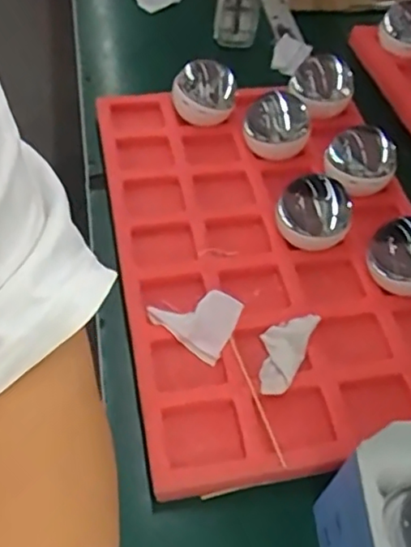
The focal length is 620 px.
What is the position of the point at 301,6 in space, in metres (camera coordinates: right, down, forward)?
(0.162, -0.453, 1.057)

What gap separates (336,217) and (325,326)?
0.105m

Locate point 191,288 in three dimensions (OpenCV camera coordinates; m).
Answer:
(-0.014, 0.015, 0.614)

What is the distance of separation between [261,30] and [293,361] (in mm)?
579

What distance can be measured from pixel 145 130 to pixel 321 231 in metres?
0.278

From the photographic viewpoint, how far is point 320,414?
1.786 feet

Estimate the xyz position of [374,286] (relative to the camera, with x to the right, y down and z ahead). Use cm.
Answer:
(17.1, 1.3, 63.0)

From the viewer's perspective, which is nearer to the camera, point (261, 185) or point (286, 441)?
point (286, 441)

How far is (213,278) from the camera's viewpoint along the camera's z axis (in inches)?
24.44

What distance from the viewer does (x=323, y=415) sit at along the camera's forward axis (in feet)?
1.785

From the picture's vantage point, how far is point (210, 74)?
713 millimetres

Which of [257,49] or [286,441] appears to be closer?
[286,441]

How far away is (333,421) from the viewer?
542 mm

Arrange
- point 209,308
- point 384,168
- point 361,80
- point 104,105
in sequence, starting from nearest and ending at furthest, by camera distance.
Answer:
point 209,308
point 384,168
point 104,105
point 361,80

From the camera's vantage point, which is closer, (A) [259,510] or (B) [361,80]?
(A) [259,510]

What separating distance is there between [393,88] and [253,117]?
0.240m

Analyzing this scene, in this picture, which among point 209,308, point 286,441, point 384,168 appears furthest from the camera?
point 384,168

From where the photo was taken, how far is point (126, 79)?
1.110 m

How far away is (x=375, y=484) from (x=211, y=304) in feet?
0.766

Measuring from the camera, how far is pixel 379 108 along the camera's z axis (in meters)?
0.853

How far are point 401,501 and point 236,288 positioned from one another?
26.2 centimetres

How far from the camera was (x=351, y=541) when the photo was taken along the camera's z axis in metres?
0.424

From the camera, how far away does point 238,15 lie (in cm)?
89.0
